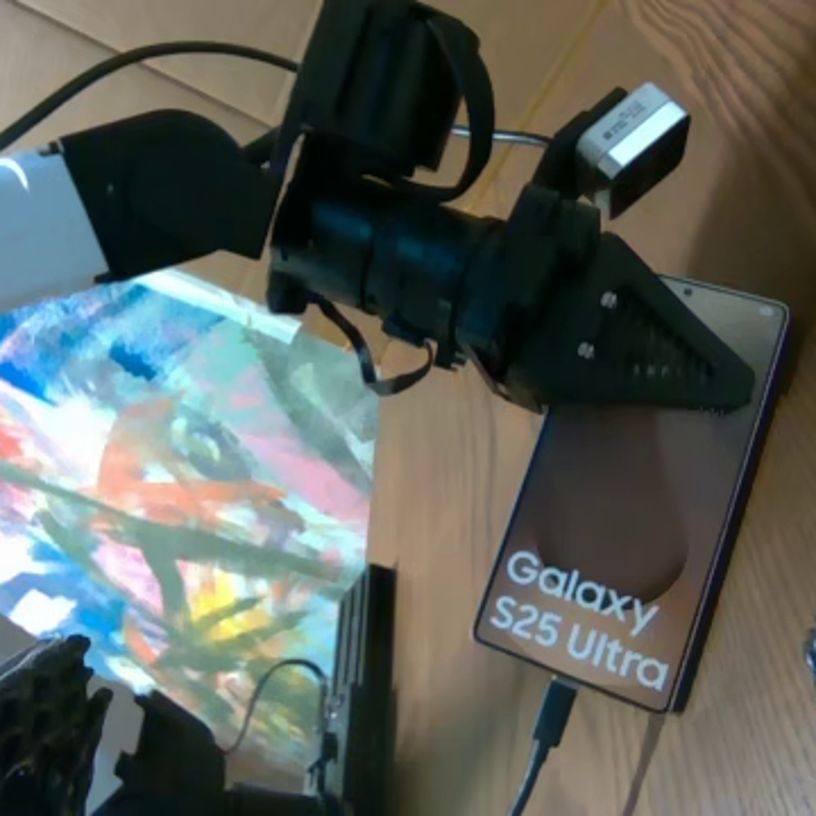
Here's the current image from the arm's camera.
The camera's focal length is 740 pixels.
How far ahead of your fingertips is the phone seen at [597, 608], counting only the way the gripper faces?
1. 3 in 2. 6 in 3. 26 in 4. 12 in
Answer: 2
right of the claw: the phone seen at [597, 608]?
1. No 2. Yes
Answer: 2
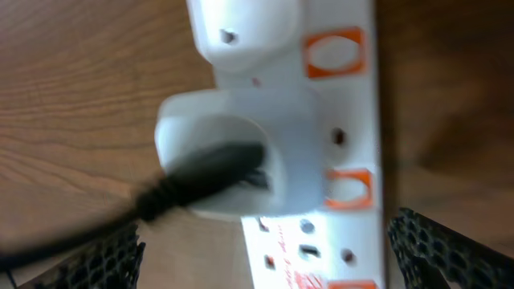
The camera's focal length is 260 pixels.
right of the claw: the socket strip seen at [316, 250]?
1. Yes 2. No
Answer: 1
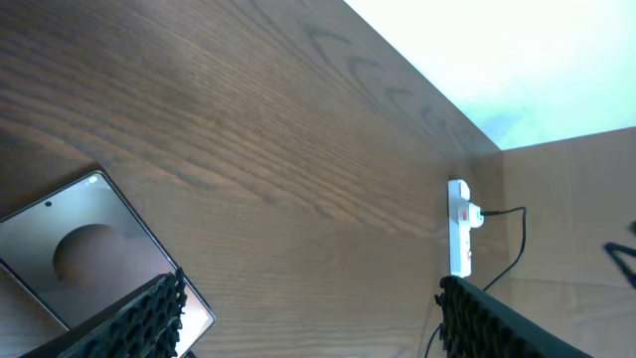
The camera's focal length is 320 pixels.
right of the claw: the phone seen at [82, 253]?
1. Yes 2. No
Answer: 2
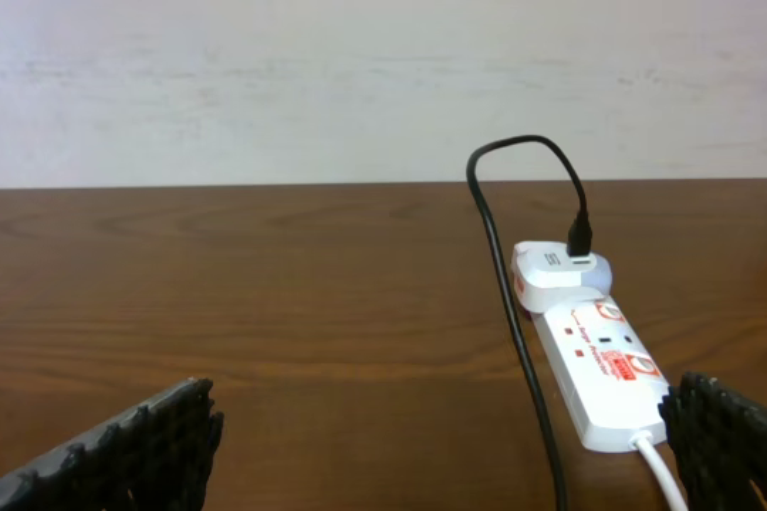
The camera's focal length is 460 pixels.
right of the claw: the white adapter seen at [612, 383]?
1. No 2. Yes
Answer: 2
